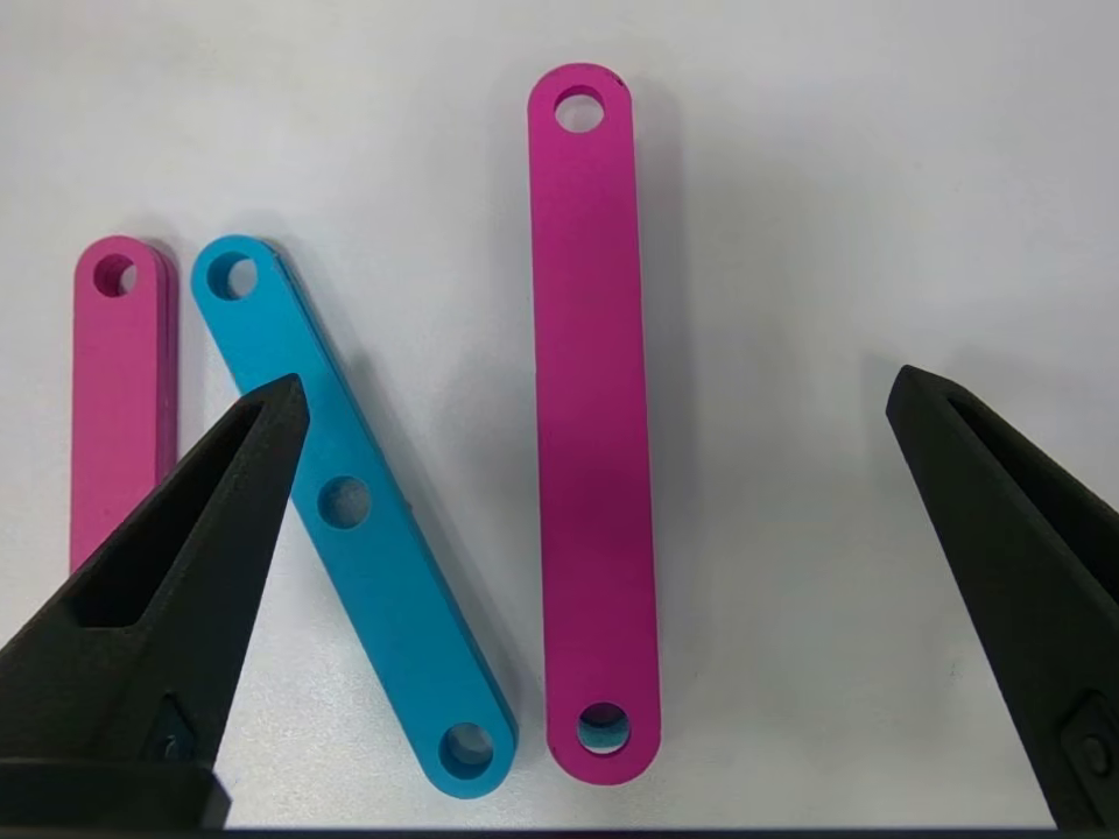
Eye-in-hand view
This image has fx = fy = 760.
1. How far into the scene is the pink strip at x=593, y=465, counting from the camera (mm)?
about 136 mm
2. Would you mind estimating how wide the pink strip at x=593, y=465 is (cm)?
about 2 cm
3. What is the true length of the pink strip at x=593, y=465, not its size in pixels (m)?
about 0.13 m
